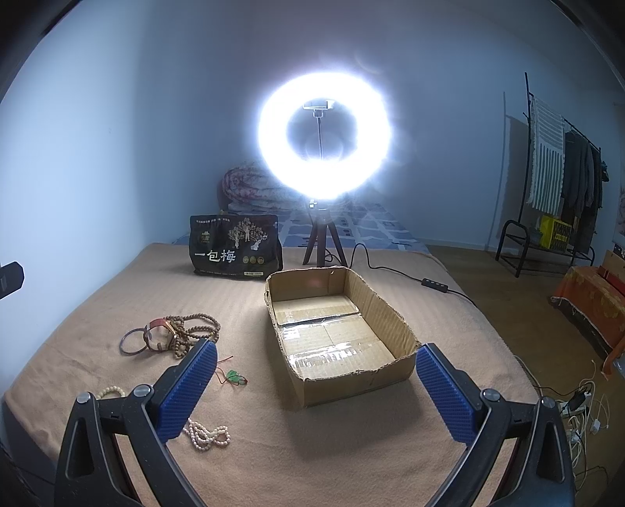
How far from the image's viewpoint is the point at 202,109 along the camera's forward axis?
87.9 centimetres

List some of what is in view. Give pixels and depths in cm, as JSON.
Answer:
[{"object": "cardboard box", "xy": [391, 312], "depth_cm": 35.9}]

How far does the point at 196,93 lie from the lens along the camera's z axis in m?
0.786

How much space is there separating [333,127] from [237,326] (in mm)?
439

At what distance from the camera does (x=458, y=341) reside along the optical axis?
1.209 ft

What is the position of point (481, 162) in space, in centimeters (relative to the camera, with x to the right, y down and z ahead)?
(140.5, -92.1, 150.2)

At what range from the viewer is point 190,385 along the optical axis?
0.077 meters

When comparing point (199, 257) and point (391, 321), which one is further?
point (199, 257)

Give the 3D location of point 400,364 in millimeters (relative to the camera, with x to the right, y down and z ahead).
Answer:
(103, 112, 262)

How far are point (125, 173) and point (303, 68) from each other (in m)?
1.407

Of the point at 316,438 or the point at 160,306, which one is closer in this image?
the point at 316,438

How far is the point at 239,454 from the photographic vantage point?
20.0cm

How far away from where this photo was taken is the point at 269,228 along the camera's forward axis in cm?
53.6

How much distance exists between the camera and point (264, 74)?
1.244 meters

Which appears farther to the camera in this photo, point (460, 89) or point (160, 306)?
point (460, 89)

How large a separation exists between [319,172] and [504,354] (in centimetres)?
53.3

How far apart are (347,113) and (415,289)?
426mm

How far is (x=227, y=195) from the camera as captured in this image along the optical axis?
1238mm
